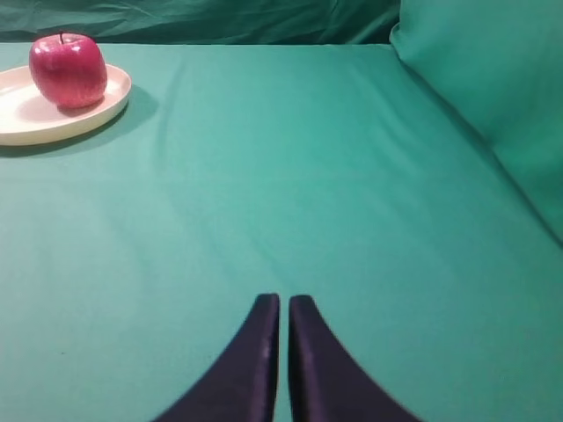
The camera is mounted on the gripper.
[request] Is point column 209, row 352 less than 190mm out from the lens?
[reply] Nope.
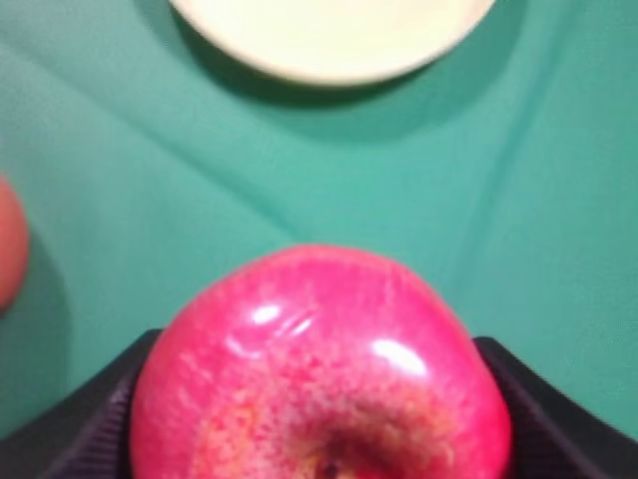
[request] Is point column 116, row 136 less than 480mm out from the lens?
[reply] Yep.
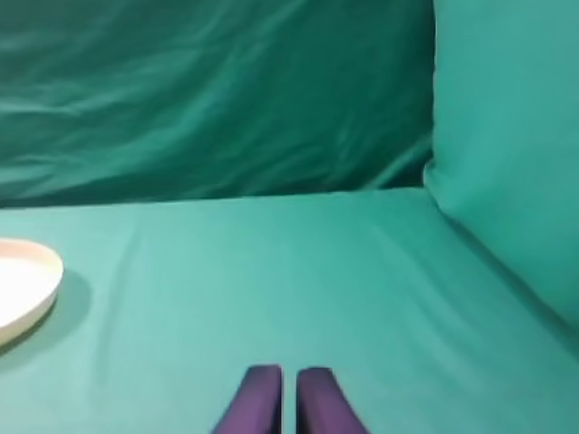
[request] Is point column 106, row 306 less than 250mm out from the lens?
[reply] Nope.
